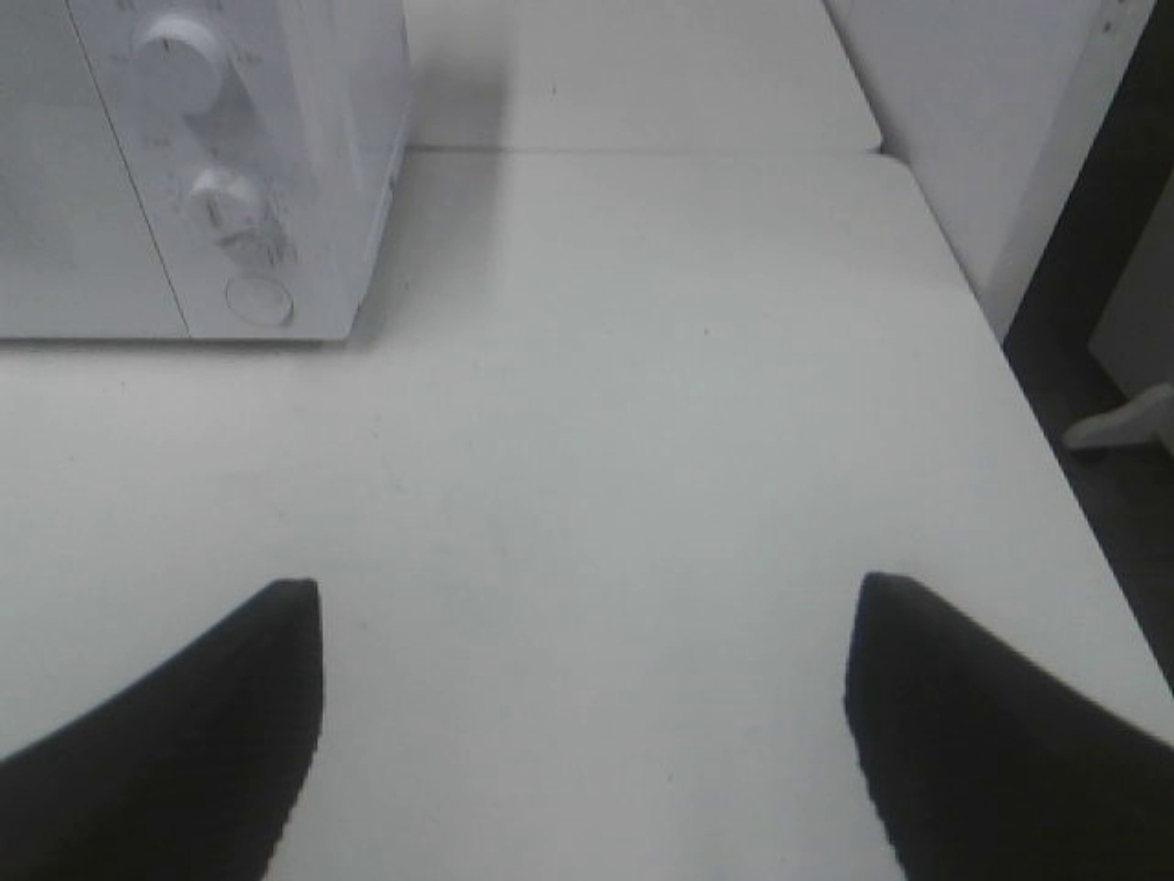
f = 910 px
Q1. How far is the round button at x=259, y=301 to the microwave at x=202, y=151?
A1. About 9.4 cm.

